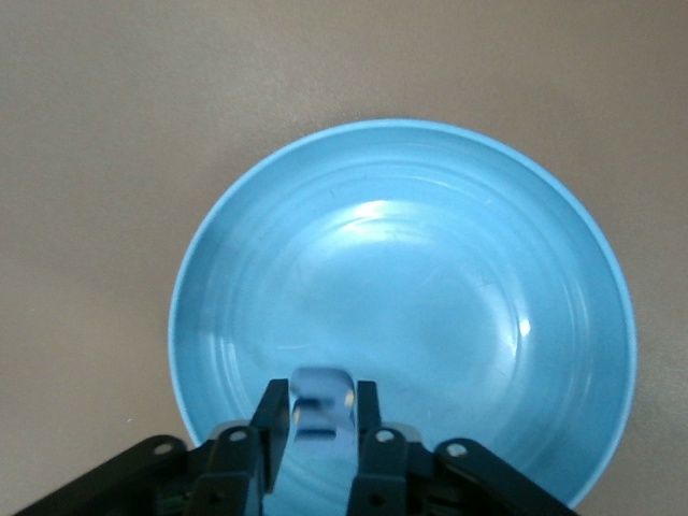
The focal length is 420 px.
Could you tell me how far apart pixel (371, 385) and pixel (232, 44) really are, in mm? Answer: 170 millimeters
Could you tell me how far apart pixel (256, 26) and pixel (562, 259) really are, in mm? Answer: 176 millimeters
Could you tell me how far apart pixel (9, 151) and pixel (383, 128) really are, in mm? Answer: 199 millimeters
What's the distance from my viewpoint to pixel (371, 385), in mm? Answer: 154 millimeters
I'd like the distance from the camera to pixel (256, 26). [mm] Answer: 197 millimeters
